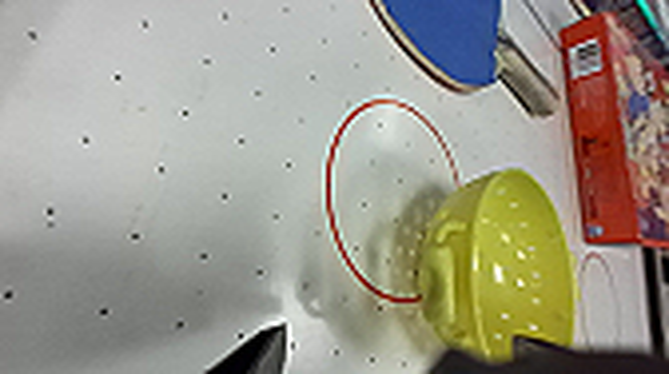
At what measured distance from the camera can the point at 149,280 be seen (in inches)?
5.16

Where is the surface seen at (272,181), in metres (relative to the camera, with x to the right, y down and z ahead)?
(-0.029, -0.003, 0.168)

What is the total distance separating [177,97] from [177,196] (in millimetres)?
41

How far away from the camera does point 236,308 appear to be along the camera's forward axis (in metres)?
0.149

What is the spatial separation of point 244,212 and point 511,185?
0.158 m

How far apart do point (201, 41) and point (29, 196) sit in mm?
87

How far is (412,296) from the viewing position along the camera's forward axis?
21.4 centimetres

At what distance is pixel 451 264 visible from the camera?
15.6 cm

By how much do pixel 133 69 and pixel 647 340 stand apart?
656mm

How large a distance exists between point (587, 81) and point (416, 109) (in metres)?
0.313

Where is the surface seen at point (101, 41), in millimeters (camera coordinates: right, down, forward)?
(-85, -53, 131)

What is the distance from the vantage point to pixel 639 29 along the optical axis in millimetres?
537

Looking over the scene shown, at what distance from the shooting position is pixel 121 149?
131mm

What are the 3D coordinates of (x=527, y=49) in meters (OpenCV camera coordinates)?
(0.208, -0.148, 0.388)

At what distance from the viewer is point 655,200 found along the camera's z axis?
16.28 inches

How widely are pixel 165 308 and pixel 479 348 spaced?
0.130 meters

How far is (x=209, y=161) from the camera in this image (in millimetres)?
151

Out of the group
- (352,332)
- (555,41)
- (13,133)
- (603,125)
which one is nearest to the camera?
(13,133)

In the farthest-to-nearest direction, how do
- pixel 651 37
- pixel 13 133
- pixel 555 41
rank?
pixel 651 37, pixel 555 41, pixel 13 133

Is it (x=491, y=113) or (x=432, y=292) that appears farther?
(x=491, y=113)

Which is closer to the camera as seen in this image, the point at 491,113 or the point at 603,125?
the point at 491,113

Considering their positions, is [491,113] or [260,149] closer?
[260,149]

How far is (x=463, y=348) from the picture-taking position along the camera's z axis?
0.161 metres
